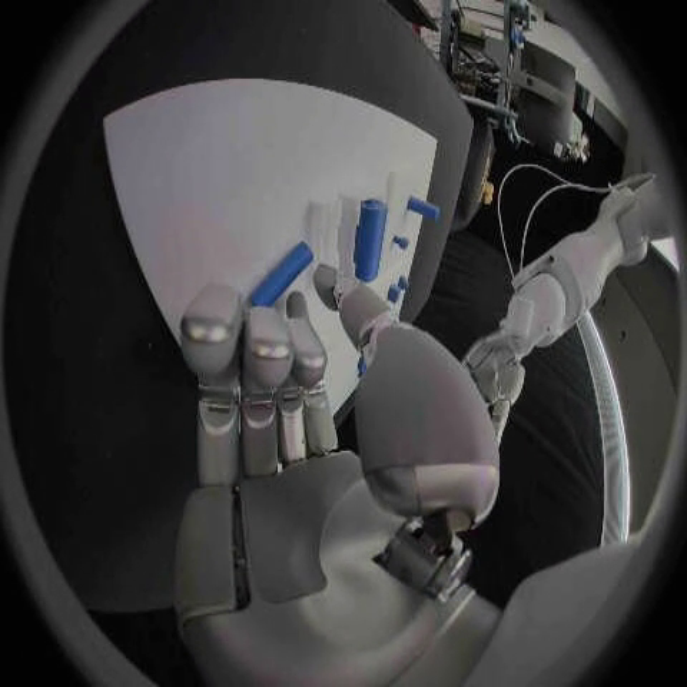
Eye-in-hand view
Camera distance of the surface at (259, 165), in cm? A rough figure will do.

9cm

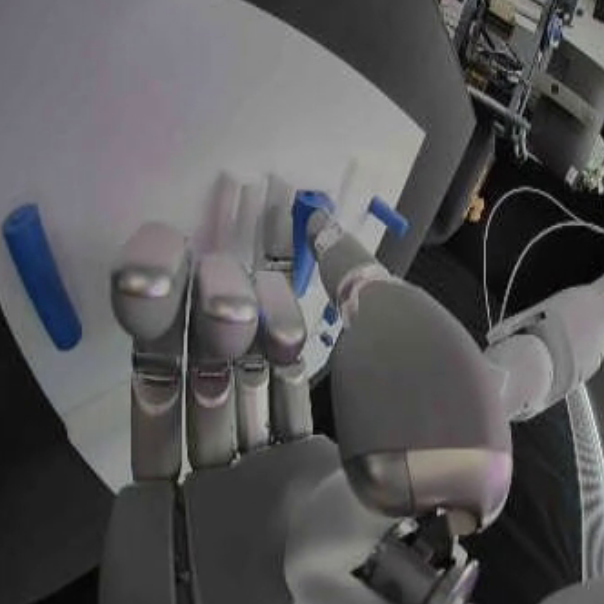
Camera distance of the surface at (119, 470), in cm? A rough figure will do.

17cm

